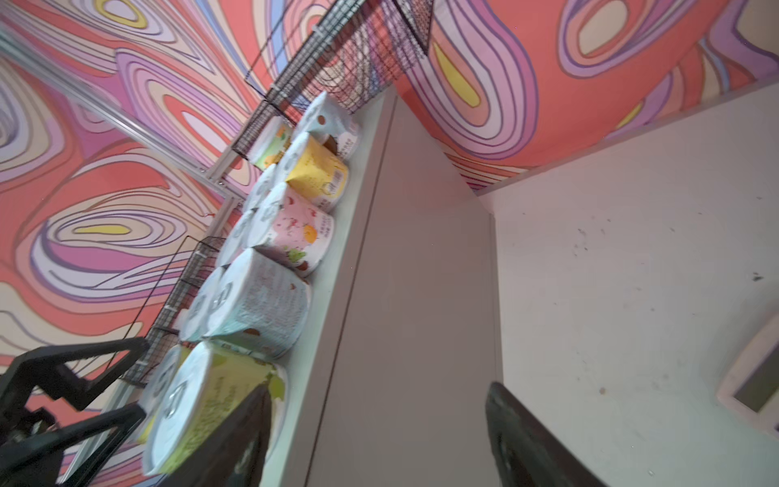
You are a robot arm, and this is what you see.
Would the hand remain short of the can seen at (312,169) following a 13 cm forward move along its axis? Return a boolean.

true

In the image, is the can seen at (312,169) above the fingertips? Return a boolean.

True.

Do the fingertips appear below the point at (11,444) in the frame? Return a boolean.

False.

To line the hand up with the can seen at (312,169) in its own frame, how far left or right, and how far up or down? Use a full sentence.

The sideways and vertical offset from the gripper's axis to the can seen at (312,169) is 6.2 cm to the left and 2.1 cm up.

